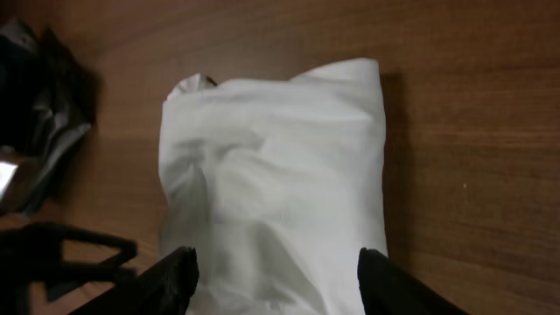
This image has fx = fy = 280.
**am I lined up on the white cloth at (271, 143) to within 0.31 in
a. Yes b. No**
b

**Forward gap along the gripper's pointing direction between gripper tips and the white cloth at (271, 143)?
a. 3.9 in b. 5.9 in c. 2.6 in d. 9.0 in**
b

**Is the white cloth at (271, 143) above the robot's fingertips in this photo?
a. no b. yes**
b

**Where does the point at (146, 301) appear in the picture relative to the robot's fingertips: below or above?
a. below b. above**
a

